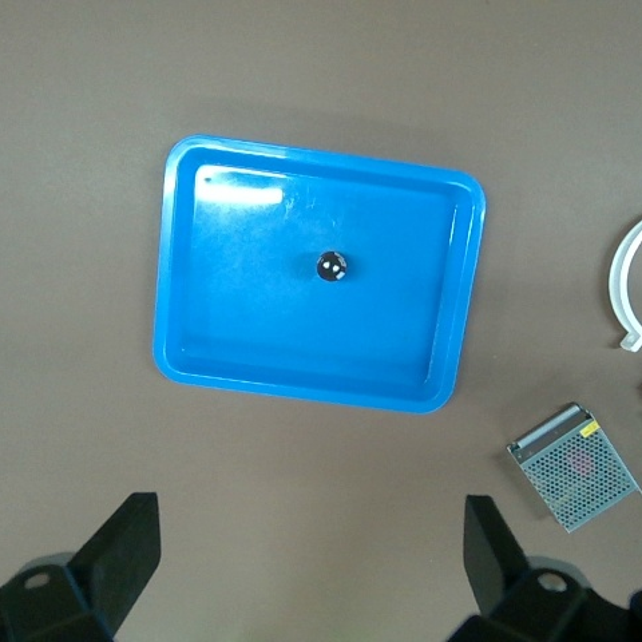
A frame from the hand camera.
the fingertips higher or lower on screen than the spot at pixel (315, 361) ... Lower.
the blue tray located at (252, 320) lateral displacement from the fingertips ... Left: 95 millimetres.
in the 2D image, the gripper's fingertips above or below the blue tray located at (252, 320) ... Below.
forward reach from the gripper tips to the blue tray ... 430 millimetres.
